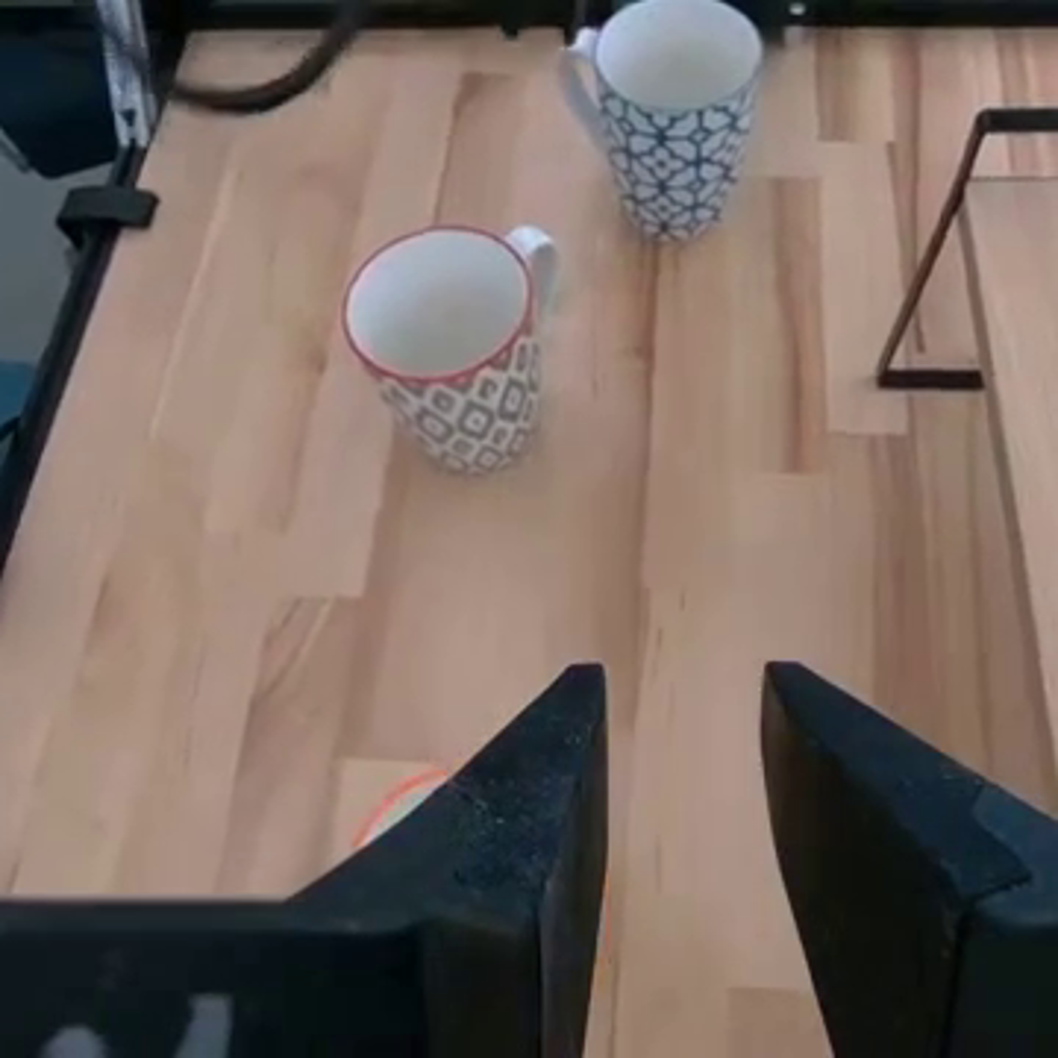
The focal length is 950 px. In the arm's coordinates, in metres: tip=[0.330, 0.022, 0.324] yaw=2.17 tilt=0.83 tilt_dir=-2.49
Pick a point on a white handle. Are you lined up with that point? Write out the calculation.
White handle: pixel (530, 239)
Spot straight below the gripper: (672, 929)
Error right in the image ~ -0.057 m
Error up in the image ~ 0.294 m
Image right, in the arm's axes = (cos(yaw), sin(yaw)) = (cos(2.17), sin(2.17)) = (-0.564, 0.826)
Image up, in the arm's axes = (-sin(yaw), cos(yaw)) = (-0.826, -0.564)
Move = error right * image right + error up * image up = -0.057 * (-0.564, 0.826) + 0.294 * (-0.826, -0.564) = (-0.211, -0.213) m
Target = tip + move = (0.330, 0.022) + (-0.211, -0.213) = (0.119, -0.191) m
Length of the move = sqrt((-0.211)**2 + (-0.213)**2) = 0.300 m
Lined up (within 0.02 m)? 0.300 >= 0.02, so no
